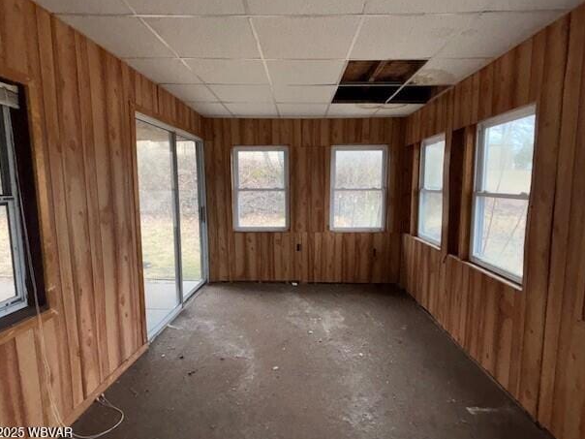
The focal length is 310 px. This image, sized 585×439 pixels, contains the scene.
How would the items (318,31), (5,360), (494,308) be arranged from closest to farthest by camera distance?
(5,360), (318,31), (494,308)

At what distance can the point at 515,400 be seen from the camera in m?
2.18

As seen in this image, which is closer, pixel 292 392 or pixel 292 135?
pixel 292 392

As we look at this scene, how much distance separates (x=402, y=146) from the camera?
454cm

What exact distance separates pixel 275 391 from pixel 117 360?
129 cm

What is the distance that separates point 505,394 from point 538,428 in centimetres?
32

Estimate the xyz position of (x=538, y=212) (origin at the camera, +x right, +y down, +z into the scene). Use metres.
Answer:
(1.56, -0.04, 1.99)

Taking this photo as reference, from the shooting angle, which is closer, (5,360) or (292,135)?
(5,360)

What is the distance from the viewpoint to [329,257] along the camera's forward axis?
480cm

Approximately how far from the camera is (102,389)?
229cm

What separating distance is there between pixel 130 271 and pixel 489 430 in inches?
112

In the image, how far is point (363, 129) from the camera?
4556 millimetres

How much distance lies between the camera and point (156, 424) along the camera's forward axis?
1985 millimetres

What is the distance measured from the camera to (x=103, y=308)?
232 centimetres

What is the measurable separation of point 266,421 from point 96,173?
6.76ft

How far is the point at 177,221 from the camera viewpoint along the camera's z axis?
3.54 m

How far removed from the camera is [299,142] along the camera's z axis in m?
4.62

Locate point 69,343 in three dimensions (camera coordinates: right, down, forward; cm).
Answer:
(-142, 79, 198)

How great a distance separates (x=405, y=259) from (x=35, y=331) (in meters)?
4.12

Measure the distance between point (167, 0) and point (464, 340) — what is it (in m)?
3.42

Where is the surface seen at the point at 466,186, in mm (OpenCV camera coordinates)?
(1606, -304, 2887)

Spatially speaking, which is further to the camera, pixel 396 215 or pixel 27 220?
pixel 396 215

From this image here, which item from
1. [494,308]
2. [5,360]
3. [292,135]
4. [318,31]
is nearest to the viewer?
[5,360]
